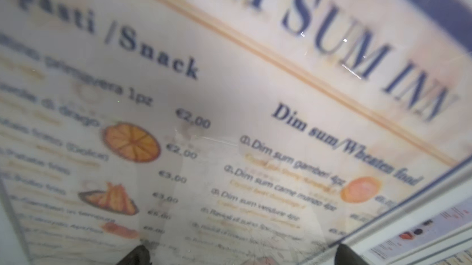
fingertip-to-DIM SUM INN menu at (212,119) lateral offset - 0.8 centimeters left
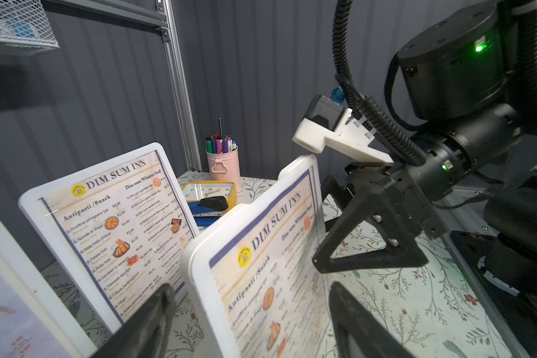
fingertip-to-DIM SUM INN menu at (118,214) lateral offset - 16.2 centimeters left
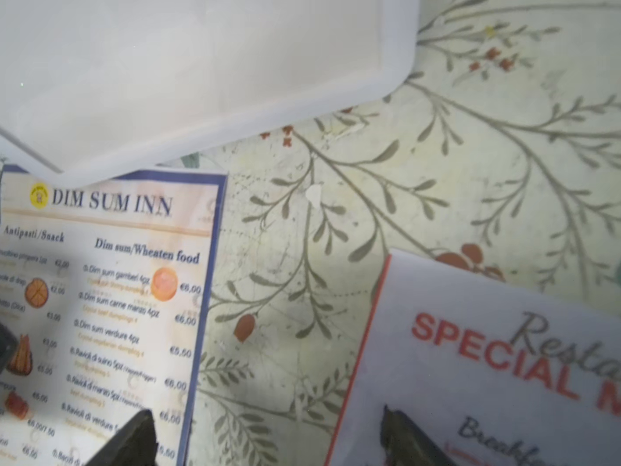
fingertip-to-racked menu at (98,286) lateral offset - 8.6 centimeters left
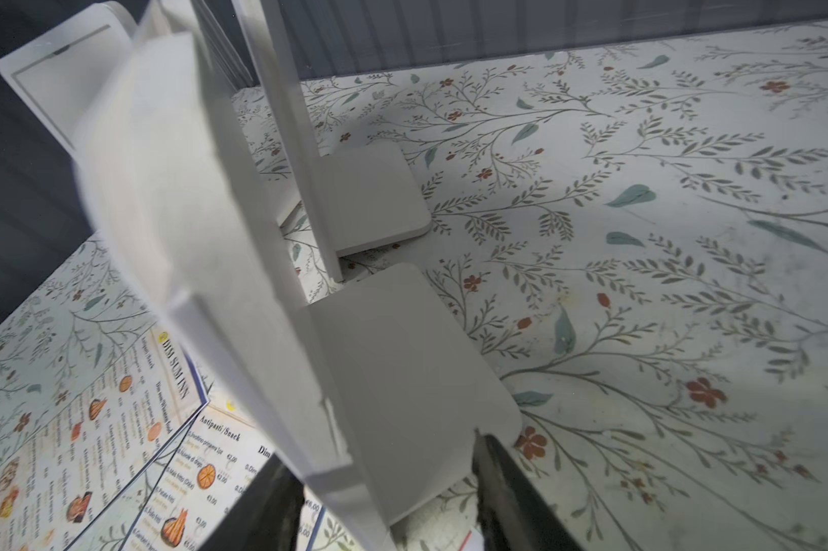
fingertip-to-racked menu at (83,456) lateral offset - 26.7 centimeters left
